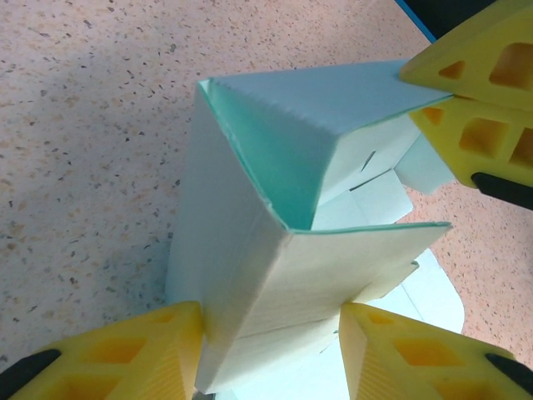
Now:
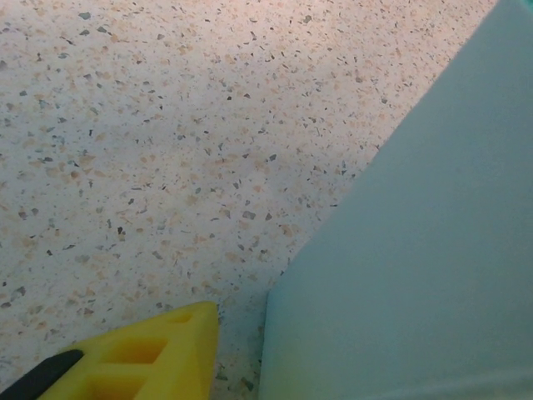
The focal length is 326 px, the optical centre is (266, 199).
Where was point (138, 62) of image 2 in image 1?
[31, 123]
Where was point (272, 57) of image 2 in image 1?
[153, 92]
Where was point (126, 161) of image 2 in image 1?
[55, 220]
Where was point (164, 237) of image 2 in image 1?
[111, 273]
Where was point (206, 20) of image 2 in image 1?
[83, 66]
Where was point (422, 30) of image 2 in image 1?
[266, 40]
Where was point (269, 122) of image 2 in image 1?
[166, 153]
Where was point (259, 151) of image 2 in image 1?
[165, 180]
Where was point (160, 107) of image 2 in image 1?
[68, 163]
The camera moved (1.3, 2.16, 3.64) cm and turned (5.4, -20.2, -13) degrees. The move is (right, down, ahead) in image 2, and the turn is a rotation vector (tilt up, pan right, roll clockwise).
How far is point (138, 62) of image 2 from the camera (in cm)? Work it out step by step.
Match in image 1: (31, 123)
Lens distortion: small
Without the rotation = (31, 123) rotated by (-5.4, 20.2, 13) degrees = (192, 133)
Disparity in y = 133 - 62 = 71 px
Pixels from centre = 133 - 199 = -66 px
Depth = (focal length * move down - pixels from centre * move ahead) / disparity = (326 * 2.16 - (-66) * 3.64) / 71 = (704.16 - (-240.24)) / 71 = 944.4 / 71 = 13.3 cm
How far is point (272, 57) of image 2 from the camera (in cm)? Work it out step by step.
Match in image 1: (153, 92)
Lens distortion: small
Without the rotation = (153, 92) rotated by (-5.4, 20.2, 13) degrees = (294, 121)
Disparity in y = 121 - 57 = 64 px
Pixels from centre = 121 - 199 = -78 px
Depth = (focal length * move down - pixels from centre * move ahead) / disparity = (326 * 2.16 - (-78) * 3.64) / 64 = (704.16 - (-283.92)) / 64 = 988.08 / 64 = 15.4 cm
